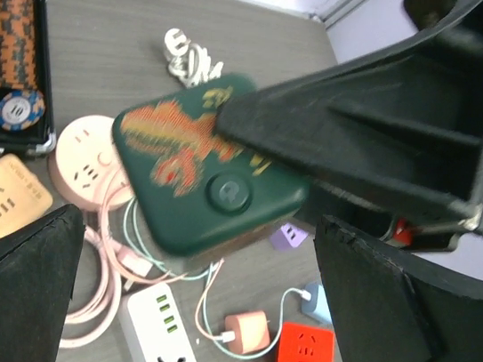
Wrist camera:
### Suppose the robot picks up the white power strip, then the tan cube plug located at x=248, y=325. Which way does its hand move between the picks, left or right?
right

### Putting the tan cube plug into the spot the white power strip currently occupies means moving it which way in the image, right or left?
left

